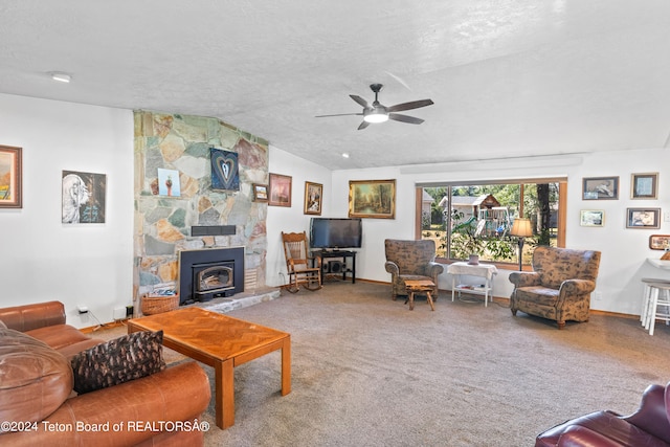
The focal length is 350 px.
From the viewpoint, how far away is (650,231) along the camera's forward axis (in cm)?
473

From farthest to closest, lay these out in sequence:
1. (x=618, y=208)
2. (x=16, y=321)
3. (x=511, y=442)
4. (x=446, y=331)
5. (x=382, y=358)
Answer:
(x=618, y=208), (x=446, y=331), (x=382, y=358), (x=16, y=321), (x=511, y=442)

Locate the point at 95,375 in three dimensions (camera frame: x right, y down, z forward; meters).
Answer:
(-0.98, 0.62, 1.43)

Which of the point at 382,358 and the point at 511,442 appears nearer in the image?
the point at 511,442

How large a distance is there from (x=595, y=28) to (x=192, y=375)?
338 cm

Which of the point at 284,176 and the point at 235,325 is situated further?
the point at 284,176

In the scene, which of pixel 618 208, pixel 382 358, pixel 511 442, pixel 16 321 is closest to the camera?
pixel 511 442

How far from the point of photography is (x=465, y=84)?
3.53 meters

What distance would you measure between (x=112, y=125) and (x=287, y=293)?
360cm

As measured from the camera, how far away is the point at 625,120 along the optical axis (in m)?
3.98

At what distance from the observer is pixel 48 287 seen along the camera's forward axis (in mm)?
3762

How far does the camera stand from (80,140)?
12.9 feet

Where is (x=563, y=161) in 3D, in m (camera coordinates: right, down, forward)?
(3.44, -0.93, 5.23)

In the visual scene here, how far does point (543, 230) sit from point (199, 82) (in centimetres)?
542

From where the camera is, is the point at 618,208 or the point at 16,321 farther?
the point at 618,208

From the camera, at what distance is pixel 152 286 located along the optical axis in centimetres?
455

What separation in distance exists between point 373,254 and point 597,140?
4097mm

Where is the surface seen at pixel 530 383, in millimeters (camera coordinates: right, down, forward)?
(1622, 1331, 2893)

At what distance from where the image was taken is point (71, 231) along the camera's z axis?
154 inches

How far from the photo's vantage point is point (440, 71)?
3.32m

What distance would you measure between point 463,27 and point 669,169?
13.8ft

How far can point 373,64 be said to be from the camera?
311 cm

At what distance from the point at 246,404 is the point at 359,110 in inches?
135
